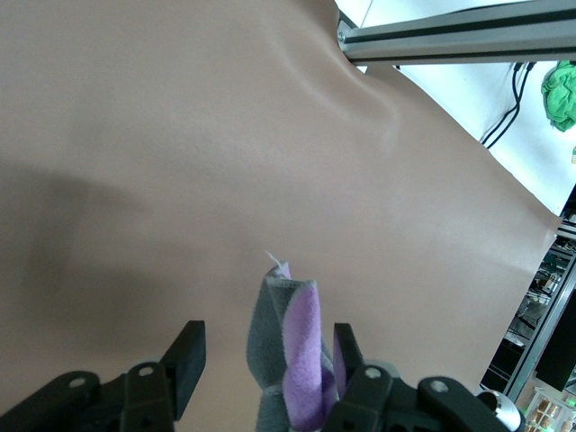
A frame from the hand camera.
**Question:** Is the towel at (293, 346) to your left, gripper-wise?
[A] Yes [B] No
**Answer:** B

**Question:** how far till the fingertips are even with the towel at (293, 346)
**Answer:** 12 mm

